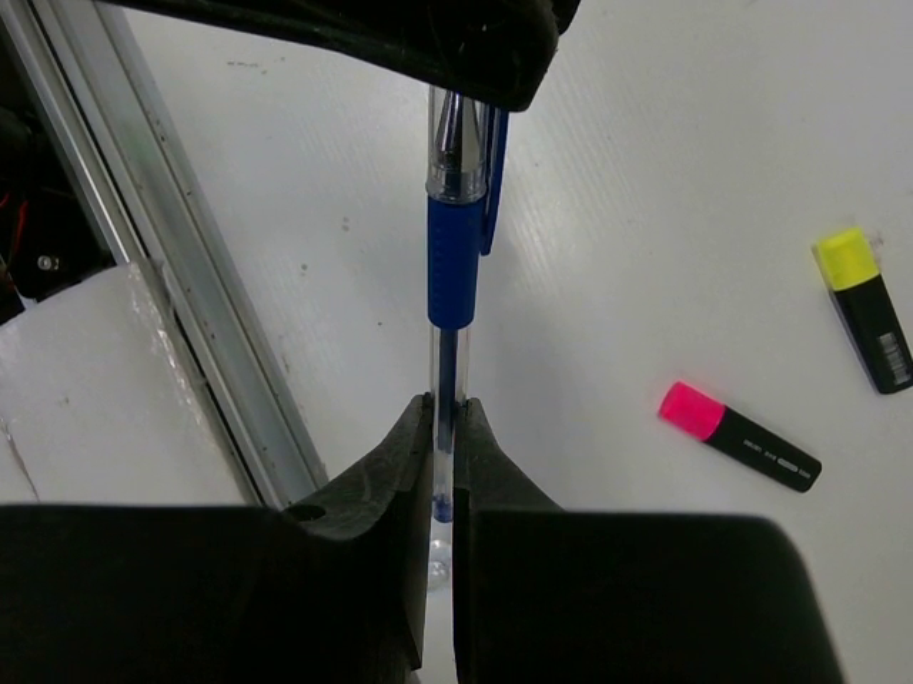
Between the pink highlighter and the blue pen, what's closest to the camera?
The blue pen.
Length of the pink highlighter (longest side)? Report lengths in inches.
4.3 inches.
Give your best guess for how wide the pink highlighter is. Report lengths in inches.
1.1 inches.
